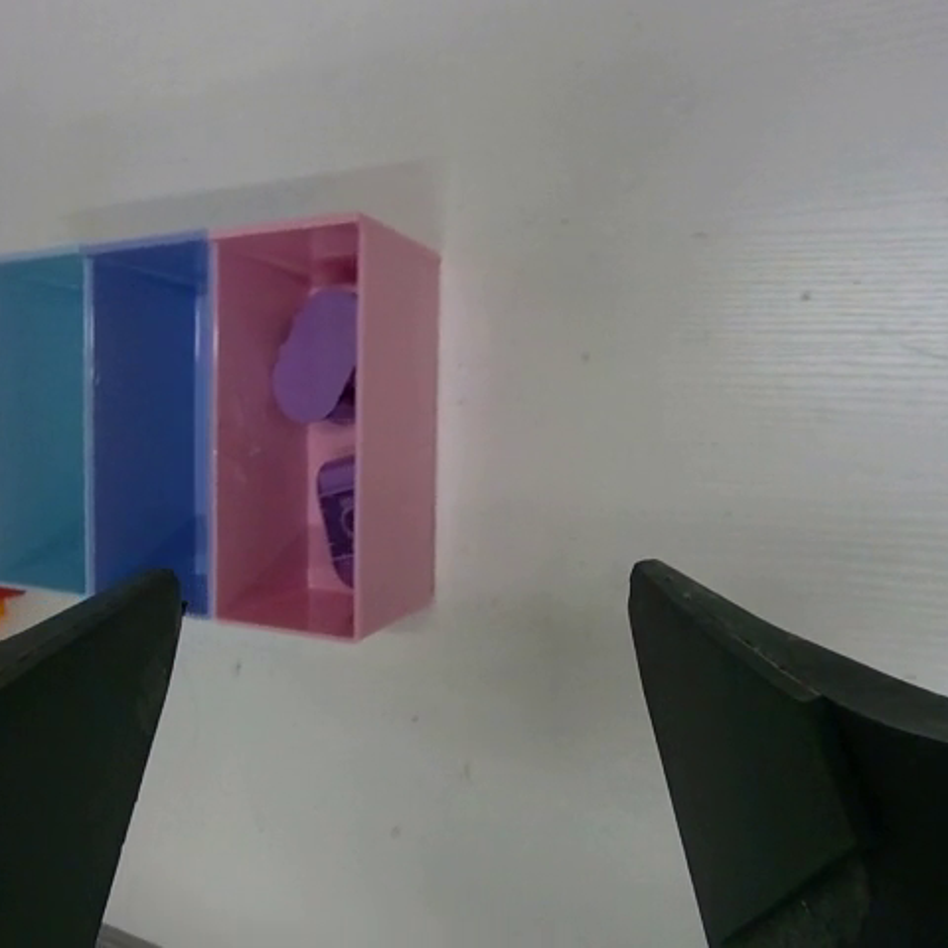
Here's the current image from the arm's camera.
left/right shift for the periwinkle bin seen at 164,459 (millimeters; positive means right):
-132
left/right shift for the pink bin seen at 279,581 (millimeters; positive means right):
-67
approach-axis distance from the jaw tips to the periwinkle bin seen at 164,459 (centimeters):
19
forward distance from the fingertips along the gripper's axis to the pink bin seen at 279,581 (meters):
0.12
